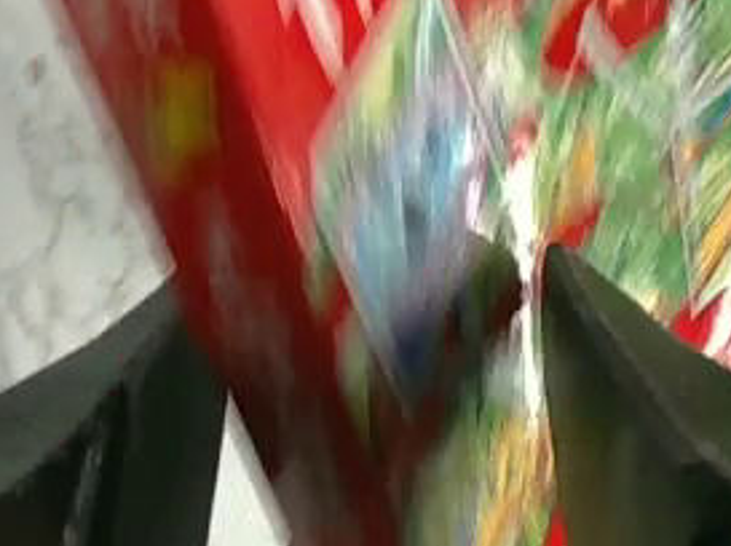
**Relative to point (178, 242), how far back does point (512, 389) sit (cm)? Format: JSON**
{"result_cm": 3.6}

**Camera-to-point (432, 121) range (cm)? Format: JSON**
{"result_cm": 11.5}

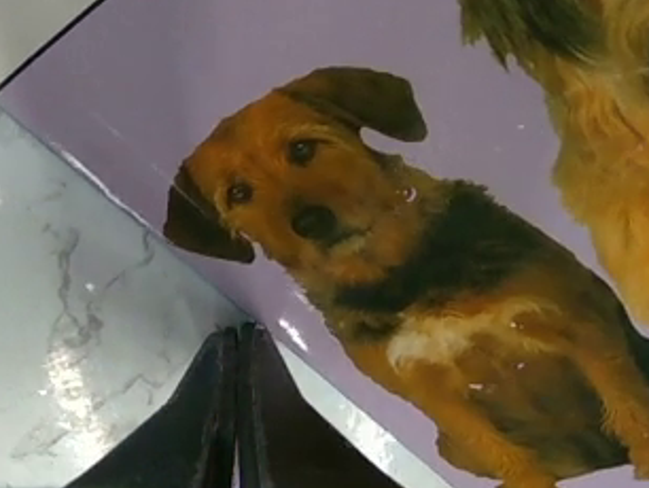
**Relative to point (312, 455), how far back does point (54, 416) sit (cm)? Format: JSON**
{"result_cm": 6.2}

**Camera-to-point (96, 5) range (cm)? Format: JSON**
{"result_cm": 10.9}

